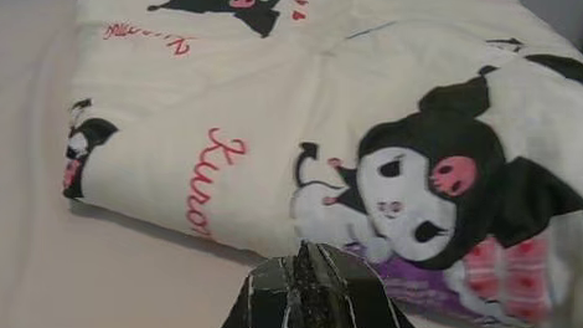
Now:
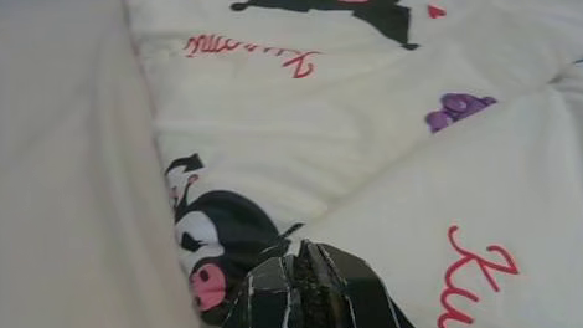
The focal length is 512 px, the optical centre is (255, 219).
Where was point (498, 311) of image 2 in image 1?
[228, 176]
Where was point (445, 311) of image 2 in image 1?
[196, 175]
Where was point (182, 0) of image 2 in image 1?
[115, 2]
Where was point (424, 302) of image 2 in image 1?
[183, 170]
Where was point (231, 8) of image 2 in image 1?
[147, 8]
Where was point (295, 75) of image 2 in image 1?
[176, 52]
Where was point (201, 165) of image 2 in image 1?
[90, 105]
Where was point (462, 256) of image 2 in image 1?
[214, 144]
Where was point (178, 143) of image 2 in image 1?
[80, 92]
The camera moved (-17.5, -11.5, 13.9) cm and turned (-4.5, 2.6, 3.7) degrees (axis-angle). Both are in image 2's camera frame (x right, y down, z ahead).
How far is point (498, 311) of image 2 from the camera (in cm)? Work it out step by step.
Same point in image 1: (228, 176)
Lens distortion: small
Without the rotation = (228, 176) rotated by (4.5, -2.6, -3.7) degrees = (200, 138)
Disparity in x = 200 − 498 = -298 px
Pixels from centre = 200 − 255 = -55 px
Depth = (focal length × move right − pixels from centre × move ahead) ÷ disparity = (512 × (-17.5) − (-55) × 13.9) ÷ (-298) = (-8960 − (-764.5)) ÷ (-298) = -8195.5 ÷ (-298) = 27.5 cm
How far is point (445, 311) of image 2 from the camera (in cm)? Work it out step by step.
Same point in image 1: (196, 175)
Lens distortion: small
Without the rotation = (196, 175) rotated by (4.5, -2.6, -3.7) degrees = (168, 138)
Disparity in x = 168 − 445 = -277 px
Pixels from centre = 168 − 255 = -87 px
Depth = (focal length × move right − pixels from centre × move ahead) ÷ disparity = (512 × (-17.5) − (-87) × 13.9) ÷ (-277) = (-8960 − (-1209.3)) ÷ (-277) = -7750.7 ÷ (-277) = 28.0 cm
